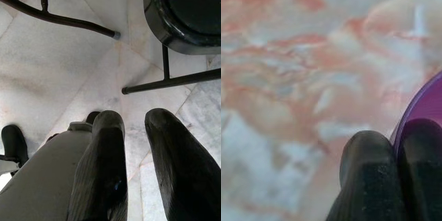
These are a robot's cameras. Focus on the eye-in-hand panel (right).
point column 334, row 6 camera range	0.28 meters
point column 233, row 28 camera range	0.27 meters
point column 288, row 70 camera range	0.25 meters
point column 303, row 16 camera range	0.27 meters
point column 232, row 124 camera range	0.23 meters
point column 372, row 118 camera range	0.23 meters
